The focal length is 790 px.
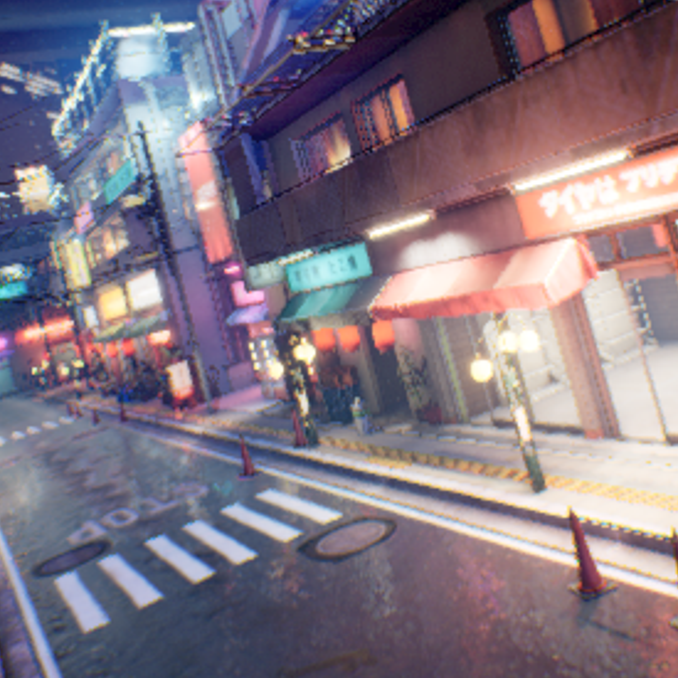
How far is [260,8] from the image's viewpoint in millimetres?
22072

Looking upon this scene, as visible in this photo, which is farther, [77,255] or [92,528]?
[77,255]

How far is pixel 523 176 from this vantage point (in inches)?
400

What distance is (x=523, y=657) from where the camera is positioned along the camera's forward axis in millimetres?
7901

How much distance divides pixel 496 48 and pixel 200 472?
40.6ft

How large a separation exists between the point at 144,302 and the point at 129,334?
1.49 metres

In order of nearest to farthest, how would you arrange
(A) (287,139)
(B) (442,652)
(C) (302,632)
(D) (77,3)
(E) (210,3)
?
(B) (442,652), (C) (302,632), (A) (287,139), (E) (210,3), (D) (77,3)

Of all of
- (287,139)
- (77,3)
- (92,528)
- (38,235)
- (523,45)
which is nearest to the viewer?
(523,45)

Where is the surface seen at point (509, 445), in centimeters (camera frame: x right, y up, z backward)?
(291, -168, -1386)

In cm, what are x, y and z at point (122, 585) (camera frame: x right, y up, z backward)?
(-332, -363, -1326)

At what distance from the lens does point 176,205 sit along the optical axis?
100ft

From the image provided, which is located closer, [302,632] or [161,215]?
[302,632]

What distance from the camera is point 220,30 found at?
24054mm

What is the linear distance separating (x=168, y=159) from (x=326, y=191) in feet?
56.4

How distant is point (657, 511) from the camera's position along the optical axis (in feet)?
31.3

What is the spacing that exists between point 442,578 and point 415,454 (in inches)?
193

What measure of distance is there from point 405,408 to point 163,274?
14796mm

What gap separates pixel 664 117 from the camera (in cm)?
798

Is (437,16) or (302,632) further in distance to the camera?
(437,16)

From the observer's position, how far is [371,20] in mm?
12283

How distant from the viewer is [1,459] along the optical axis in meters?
32.0

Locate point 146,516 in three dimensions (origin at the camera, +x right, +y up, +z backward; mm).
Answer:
(-3845, -3384, -17050)

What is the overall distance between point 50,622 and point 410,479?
18.7 feet
